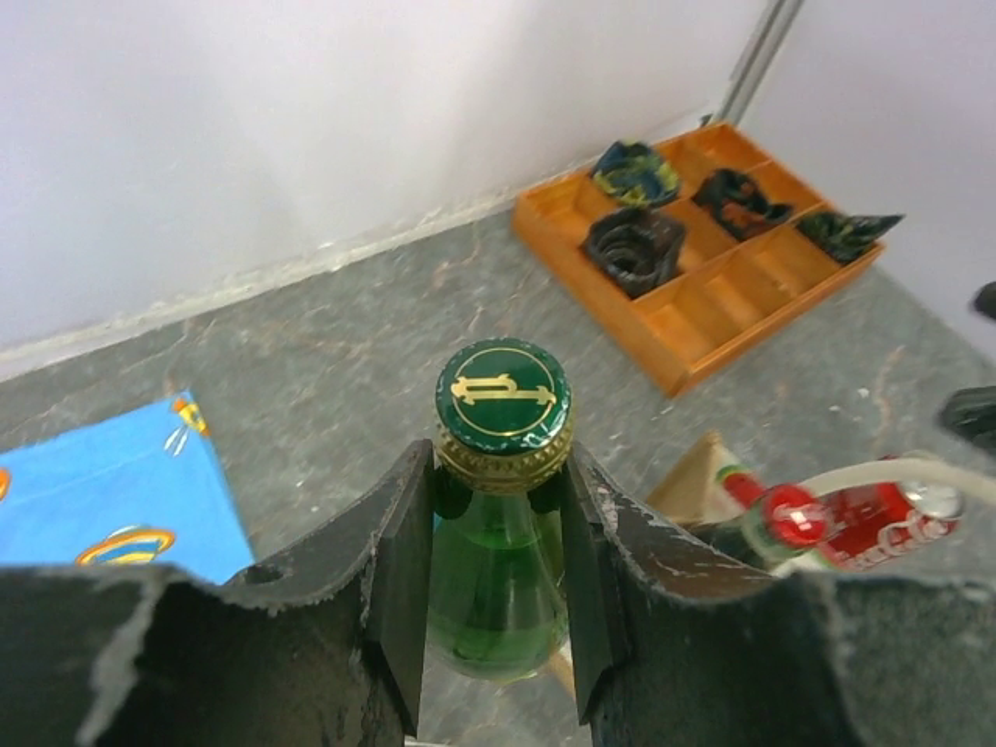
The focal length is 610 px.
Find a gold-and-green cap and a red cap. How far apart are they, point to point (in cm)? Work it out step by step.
Gold-and-green cap: pixel (503, 392), depth ≈ 10.9 cm
Red cap: pixel (794, 512), depth ≈ 24.2 cm
Difference across the image ≈ 12.7 cm
Depth difference = 24.2 − 10.9 = 13.3 cm
Total distance = √(difference across the image² + depth difference²) = √(12.7² + 13.3²) = 18.4 cm
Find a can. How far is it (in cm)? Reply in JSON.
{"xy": [883, 522], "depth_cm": 43.2}
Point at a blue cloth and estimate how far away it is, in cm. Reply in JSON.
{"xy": [129, 489], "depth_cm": 43.3}
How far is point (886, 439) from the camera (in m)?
0.59
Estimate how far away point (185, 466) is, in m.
0.45
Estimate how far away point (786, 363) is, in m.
0.63
